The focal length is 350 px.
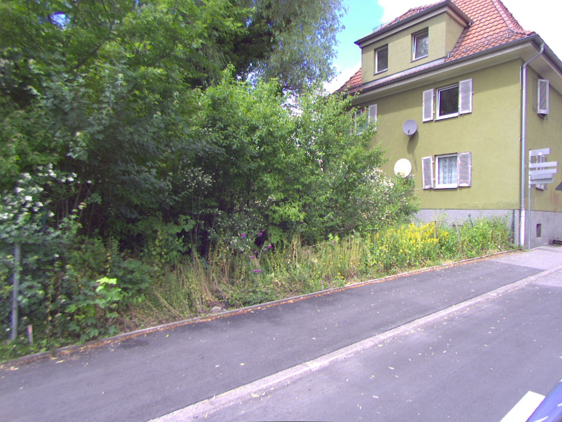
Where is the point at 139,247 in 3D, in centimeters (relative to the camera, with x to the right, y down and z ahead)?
(-209, 51, 523)

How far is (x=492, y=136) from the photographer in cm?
1256

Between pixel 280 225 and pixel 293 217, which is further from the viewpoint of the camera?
pixel 280 225

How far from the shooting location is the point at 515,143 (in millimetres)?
11983

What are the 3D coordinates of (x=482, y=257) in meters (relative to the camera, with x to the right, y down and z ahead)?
(5.75, 1.27, 9.77)

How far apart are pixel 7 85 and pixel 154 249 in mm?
2585

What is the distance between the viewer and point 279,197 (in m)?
6.84

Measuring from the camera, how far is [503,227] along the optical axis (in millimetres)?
11376

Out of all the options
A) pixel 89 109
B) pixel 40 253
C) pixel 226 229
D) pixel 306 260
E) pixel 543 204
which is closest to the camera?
pixel 40 253

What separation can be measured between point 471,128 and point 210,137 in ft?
37.8

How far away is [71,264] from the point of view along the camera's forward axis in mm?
3954

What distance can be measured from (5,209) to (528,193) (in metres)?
14.5

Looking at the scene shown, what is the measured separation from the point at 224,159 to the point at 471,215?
838cm

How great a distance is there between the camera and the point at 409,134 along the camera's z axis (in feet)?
49.3

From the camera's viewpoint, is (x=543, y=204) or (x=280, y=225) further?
(x=543, y=204)

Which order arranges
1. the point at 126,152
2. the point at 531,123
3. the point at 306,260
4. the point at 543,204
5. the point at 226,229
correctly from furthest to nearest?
the point at 543,204 > the point at 531,123 > the point at 306,260 > the point at 226,229 > the point at 126,152

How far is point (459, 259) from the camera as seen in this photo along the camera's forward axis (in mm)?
9020

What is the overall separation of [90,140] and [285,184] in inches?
157

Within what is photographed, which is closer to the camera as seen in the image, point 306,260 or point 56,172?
point 56,172

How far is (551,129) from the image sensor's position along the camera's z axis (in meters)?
13.9

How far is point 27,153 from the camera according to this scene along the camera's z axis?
12.3ft

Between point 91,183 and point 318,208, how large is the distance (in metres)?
5.33

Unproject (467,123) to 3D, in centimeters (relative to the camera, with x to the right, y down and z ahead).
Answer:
(720, -325, 1321)
